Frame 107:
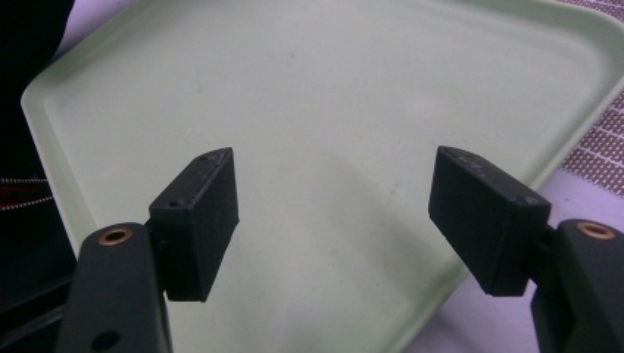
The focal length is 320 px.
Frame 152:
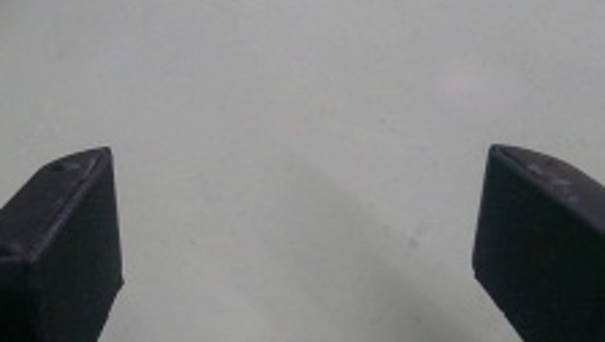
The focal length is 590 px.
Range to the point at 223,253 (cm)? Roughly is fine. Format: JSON {"estimate_cm": 16}
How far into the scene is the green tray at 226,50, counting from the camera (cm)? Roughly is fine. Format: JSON {"estimate_cm": 21}
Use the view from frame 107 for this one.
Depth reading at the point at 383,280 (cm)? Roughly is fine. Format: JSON {"estimate_cm": 13}
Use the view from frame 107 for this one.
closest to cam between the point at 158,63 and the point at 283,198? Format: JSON {"estimate": "point at 283,198"}
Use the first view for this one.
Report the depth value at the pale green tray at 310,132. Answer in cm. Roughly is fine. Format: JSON {"estimate_cm": 18}
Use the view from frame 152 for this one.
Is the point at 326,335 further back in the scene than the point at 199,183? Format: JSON {"estimate": false}
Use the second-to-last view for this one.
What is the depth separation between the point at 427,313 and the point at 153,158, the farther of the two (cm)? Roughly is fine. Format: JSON {"estimate_cm": 10}
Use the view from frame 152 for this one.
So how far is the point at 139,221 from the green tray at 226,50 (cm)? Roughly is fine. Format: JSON {"estimate_cm": 7}
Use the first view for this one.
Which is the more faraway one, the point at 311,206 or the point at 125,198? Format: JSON {"estimate": "point at 125,198"}
